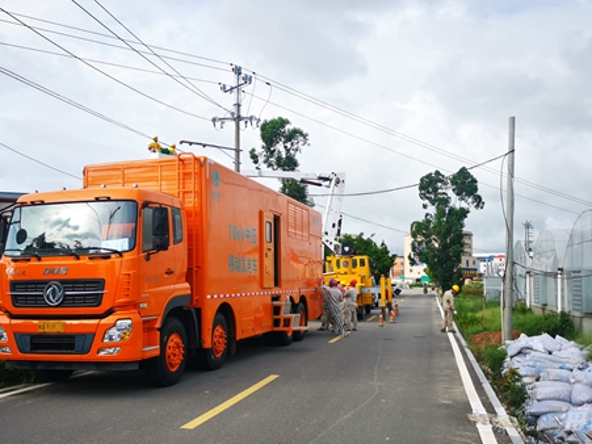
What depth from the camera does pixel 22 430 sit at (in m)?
6.37

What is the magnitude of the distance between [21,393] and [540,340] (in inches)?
344

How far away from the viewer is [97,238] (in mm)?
8330

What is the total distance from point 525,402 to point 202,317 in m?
5.02

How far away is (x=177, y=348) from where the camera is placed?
937cm

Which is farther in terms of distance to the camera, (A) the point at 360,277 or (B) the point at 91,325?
(A) the point at 360,277

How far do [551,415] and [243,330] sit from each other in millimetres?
6414

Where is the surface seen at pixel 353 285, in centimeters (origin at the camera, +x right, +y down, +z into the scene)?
(225, 249, 2402)

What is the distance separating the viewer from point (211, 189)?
34.4 feet

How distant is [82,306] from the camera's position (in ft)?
26.4

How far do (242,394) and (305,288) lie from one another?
8233mm

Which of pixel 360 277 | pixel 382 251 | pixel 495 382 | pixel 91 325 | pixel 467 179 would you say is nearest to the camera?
pixel 91 325

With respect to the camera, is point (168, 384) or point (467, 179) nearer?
point (168, 384)

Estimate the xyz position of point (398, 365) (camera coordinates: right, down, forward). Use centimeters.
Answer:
(195, 274, 1175)

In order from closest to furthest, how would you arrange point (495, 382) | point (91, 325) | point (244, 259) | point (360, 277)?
point (91, 325)
point (495, 382)
point (244, 259)
point (360, 277)

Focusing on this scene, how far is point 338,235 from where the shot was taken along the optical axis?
28117mm

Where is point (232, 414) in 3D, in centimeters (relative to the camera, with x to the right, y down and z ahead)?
(-75, 228, 725)

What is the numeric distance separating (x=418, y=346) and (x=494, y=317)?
24.2 ft

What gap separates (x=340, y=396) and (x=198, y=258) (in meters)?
3.35

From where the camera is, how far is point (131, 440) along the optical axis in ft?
19.8

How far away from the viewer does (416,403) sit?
26.7 ft

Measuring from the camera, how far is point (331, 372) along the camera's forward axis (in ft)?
35.2

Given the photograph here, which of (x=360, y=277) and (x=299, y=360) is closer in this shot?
(x=299, y=360)
